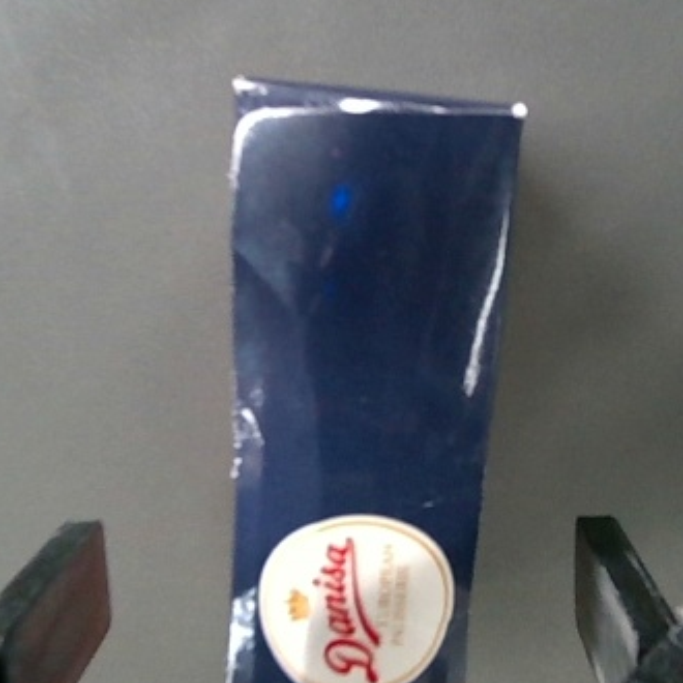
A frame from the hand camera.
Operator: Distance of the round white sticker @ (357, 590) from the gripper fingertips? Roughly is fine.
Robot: 5 centimetres
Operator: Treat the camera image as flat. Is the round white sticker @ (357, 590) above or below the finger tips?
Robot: below
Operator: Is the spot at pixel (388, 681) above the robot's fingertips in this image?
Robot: no
